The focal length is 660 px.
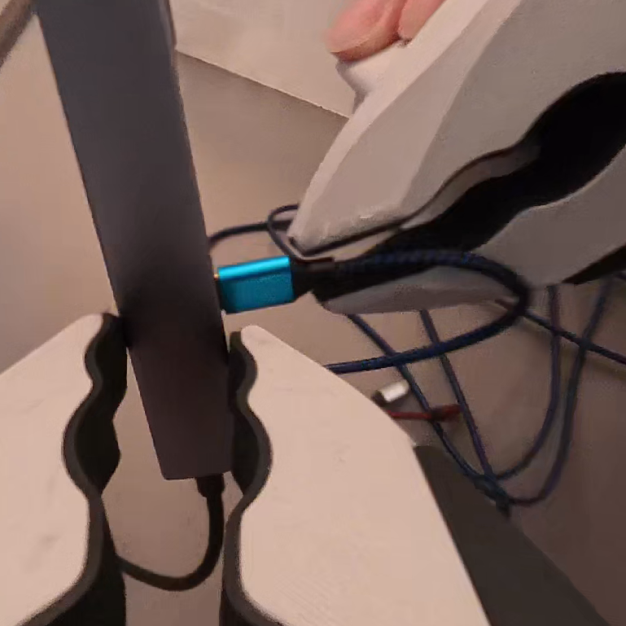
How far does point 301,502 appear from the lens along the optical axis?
0.275 feet

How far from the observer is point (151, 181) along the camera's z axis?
0.394ft

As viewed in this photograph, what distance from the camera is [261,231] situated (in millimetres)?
381

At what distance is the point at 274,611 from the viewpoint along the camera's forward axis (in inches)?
2.69

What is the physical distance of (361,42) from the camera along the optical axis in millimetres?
158

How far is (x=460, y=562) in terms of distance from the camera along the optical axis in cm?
7.9

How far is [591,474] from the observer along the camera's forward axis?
346mm

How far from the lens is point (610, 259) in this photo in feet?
0.552
